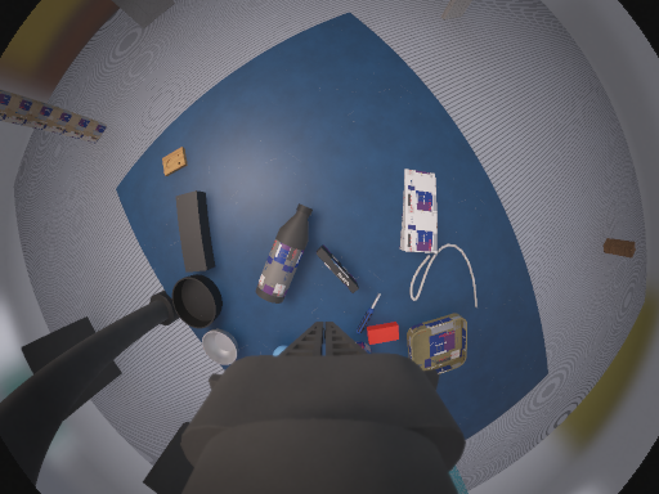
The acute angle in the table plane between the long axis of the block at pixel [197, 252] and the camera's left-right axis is 83°.
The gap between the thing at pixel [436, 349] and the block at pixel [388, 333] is 2.5 centimetres.
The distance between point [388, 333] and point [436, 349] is 15.5 centimetres.
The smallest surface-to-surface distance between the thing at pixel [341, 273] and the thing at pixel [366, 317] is 5.6 centimetres.
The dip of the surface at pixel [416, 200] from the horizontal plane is 12°.
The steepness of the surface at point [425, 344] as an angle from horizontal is 0°.
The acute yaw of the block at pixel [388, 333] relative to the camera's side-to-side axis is 9°.
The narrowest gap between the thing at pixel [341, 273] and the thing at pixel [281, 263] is 2.3 centimetres.
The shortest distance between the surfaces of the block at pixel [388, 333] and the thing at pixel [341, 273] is 10.8 centimetres.
